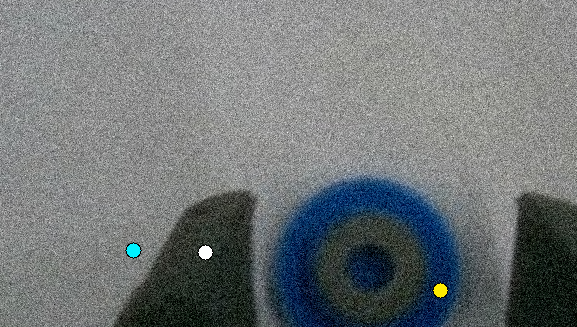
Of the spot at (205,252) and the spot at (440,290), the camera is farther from the spot at (440,290).
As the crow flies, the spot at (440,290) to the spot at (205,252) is 4.6 cm.
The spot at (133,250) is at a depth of 11.5 cm.
